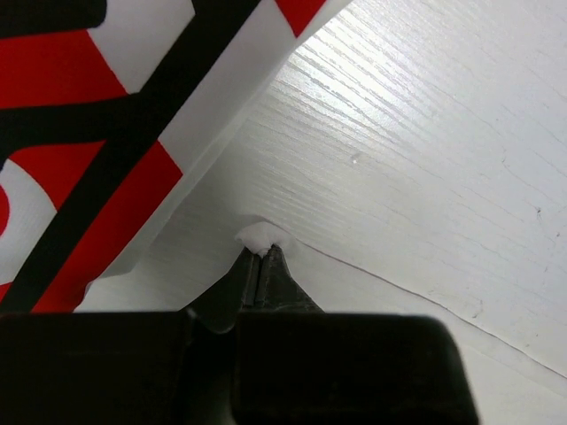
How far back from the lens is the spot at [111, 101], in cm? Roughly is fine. 6 cm.
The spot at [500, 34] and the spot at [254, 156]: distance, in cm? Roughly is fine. 10 cm.
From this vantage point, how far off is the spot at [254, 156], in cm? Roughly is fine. 13 cm.
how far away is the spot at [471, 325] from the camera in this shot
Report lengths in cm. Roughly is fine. 18 cm.
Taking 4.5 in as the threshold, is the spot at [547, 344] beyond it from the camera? Yes.
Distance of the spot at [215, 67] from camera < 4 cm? No.
